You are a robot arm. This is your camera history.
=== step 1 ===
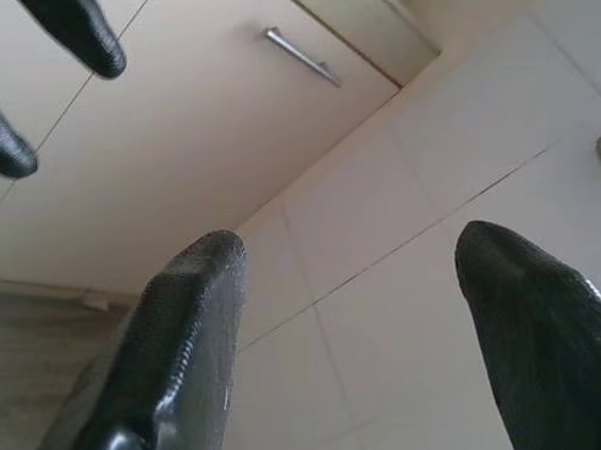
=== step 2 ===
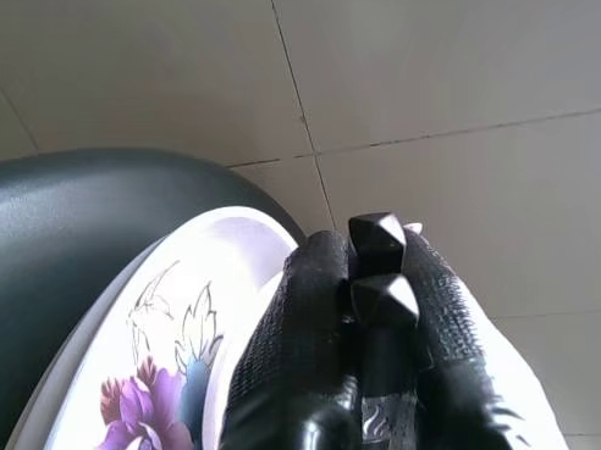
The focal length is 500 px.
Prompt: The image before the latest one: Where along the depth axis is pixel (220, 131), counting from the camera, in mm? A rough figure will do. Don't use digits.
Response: seven hundred thirty-six millimetres

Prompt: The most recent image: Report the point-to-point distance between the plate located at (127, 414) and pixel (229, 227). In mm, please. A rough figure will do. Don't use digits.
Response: eighty-four millimetres

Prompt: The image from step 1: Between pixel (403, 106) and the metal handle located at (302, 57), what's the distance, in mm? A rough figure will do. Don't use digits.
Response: two hundred sixteen millimetres

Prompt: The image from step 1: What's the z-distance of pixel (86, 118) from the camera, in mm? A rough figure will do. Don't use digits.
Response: six hundred forty-one millimetres

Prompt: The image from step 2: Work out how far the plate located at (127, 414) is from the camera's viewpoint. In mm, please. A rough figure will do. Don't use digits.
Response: one hundred fifty-two millimetres

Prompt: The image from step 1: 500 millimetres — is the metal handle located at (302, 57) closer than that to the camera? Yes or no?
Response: no

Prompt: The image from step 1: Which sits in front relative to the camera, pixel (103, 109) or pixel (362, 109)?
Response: pixel (103, 109)

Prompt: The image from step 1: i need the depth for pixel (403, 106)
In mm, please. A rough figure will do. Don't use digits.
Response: seven hundred sixty-seven millimetres

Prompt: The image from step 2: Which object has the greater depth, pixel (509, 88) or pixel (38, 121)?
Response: pixel (38, 121)

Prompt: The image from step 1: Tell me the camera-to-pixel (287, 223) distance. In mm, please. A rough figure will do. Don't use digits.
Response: eight hundred seventy millimetres

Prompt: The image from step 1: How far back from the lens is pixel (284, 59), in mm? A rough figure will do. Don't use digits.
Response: six hundred fifty-three millimetres

